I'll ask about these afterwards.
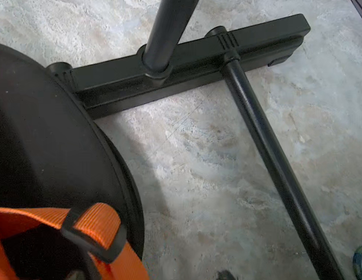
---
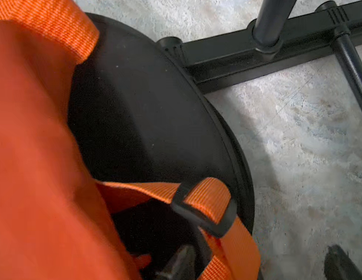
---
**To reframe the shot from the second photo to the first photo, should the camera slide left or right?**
Right.

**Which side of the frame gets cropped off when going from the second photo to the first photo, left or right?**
Left.

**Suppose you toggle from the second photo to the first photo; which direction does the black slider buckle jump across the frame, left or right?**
Left.

